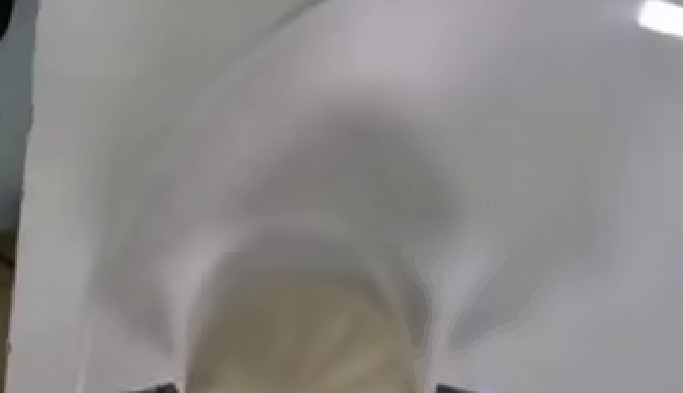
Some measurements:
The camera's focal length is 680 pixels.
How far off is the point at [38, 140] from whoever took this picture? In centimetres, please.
26.2 centimetres

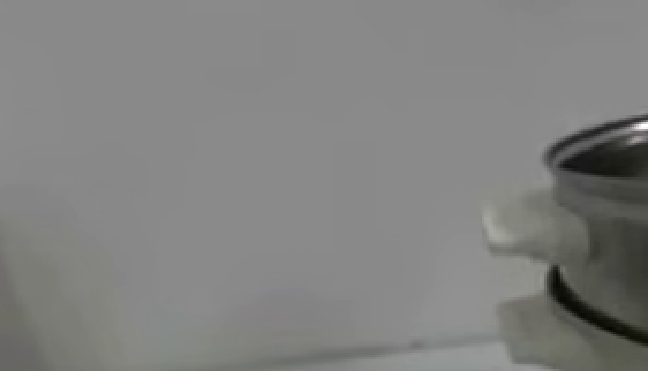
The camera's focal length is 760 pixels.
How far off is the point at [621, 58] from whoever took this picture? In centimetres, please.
71.7 centimetres

